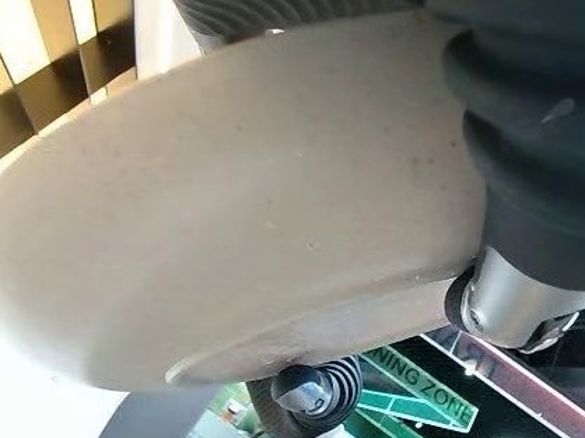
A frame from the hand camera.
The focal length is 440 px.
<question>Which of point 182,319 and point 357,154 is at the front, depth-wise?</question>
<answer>point 357,154</answer>
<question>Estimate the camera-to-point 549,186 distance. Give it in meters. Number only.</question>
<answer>0.07</answer>
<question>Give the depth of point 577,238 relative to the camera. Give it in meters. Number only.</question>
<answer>0.08</answer>
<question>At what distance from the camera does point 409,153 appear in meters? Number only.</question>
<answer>0.09</answer>
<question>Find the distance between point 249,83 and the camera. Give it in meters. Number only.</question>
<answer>0.09</answer>
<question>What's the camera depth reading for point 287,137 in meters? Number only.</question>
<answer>0.09</answer>
